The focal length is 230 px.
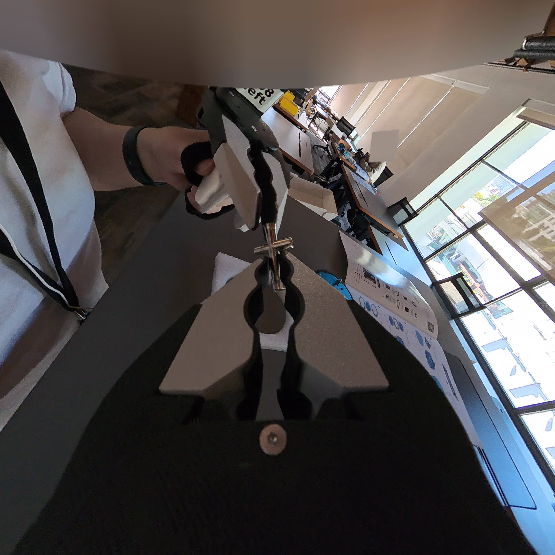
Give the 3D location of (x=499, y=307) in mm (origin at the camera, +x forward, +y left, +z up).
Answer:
(3051, -2910, -388)

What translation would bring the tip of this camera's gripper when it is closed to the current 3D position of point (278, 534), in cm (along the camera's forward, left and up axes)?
(-11.5, -0.2, -5.6)

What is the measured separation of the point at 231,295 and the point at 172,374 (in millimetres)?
39

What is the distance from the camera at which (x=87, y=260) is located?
0.27 metres

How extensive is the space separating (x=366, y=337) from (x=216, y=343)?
0.05 meters

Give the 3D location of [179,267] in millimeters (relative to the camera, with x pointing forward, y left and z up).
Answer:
(270, 113, 11)

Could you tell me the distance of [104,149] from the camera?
0.889 ft

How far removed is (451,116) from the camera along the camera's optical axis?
4.70m

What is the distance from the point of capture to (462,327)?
3283 millimetres

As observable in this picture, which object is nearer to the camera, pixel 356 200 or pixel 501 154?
pixel 356 200

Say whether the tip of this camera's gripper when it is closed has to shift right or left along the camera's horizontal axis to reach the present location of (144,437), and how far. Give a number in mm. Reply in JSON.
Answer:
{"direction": "left", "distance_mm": 29}

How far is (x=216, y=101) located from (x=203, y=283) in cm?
17.7

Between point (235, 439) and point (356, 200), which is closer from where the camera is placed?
point (235, 439)

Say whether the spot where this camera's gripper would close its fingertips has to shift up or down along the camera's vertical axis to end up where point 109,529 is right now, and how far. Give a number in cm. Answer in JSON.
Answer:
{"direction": "down", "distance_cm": 5.5}

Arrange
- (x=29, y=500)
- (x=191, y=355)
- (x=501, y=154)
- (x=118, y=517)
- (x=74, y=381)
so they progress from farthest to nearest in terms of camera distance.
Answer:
(x=501, y=154), (x=74, y=381), (x=29, y=500), (x=191, y=355), (x=118, y=517)

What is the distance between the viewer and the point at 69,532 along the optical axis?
39 mm

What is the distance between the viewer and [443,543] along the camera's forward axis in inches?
1.48

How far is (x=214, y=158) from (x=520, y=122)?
5769mm

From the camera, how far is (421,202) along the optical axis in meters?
4.73

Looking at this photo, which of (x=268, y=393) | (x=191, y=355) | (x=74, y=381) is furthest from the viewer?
(x=268, y=393)

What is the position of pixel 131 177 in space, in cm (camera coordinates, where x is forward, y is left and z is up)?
(28.3, 17.7, 12.2)

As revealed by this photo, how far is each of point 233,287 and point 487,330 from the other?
162.49 inches

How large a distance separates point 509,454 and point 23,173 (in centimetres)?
77.7

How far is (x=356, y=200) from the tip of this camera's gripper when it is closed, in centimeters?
277.3

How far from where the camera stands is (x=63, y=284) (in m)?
0.22

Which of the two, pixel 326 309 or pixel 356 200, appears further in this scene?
pixel 356 200

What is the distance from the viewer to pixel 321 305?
0.307 ft
